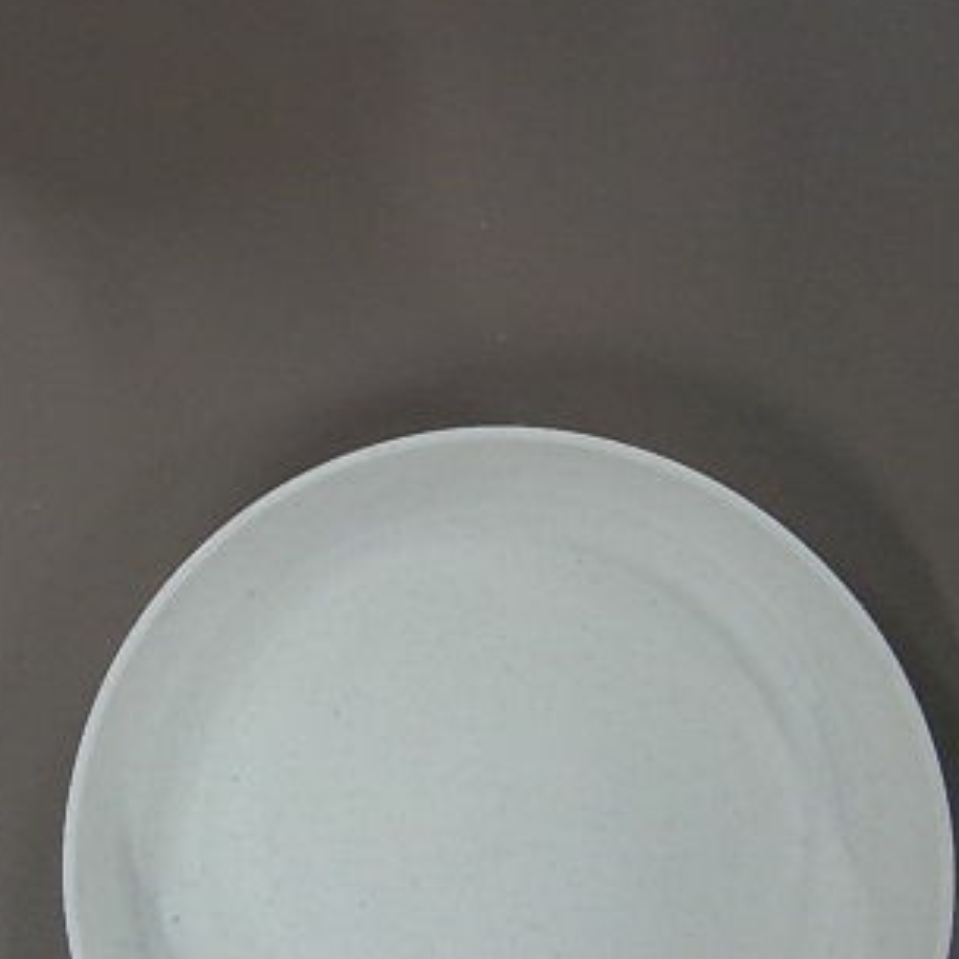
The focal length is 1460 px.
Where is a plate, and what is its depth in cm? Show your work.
Pixel: (510, 844)
Edge pixels: (67, 820), (947, 820)
Span in the image = 947 - 67 = 880 px
Real span ≈ 20.1 cm
Depth = focal length · real span / span in the image = 1460 · 20.1 / 880 = 33.3 cm
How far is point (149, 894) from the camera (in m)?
0.351
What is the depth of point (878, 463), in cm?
36.1
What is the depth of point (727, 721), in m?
0.355
